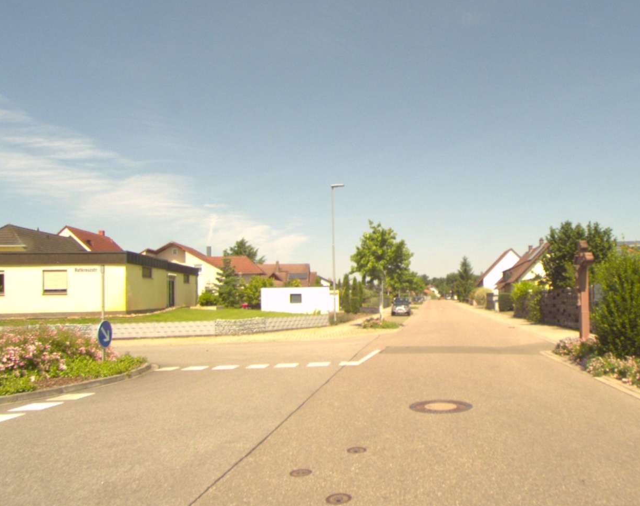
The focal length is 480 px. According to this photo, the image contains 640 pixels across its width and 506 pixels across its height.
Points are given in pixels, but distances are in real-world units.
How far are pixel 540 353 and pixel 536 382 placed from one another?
4.86 m

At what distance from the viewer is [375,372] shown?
10.4 metres

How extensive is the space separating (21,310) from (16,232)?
20306 mm

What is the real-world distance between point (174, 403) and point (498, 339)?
1267cm

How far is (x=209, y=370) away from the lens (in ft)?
40.4

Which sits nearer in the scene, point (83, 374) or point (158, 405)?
point (158, 405)

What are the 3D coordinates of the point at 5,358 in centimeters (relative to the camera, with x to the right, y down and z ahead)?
(-558, 198, 985)

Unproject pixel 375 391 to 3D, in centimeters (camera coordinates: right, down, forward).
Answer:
(104, 241, 817)

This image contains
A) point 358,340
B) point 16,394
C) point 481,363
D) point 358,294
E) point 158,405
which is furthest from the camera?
point 358,294

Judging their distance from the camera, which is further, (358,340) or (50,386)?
(358,340)

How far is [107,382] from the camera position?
405 inches

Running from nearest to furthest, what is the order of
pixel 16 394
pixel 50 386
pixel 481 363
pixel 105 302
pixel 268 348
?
pixel 16 394
pixel 50 386
pixel 481 363
pixel 268 348
pixel 105 302

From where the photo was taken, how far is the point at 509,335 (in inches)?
746

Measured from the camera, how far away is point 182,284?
38484mm

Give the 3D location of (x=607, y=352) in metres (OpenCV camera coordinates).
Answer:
(5.84, 2.00, 8.67)

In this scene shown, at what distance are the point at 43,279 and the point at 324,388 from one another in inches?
954

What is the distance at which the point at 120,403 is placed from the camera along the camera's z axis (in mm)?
8682

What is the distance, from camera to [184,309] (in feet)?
112

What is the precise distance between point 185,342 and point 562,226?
18260 millimetres

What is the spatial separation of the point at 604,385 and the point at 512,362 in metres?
3.22

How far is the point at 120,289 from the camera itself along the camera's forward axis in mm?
28180

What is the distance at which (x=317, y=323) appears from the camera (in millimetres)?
25244

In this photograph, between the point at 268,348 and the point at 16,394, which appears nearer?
the point at 16,394
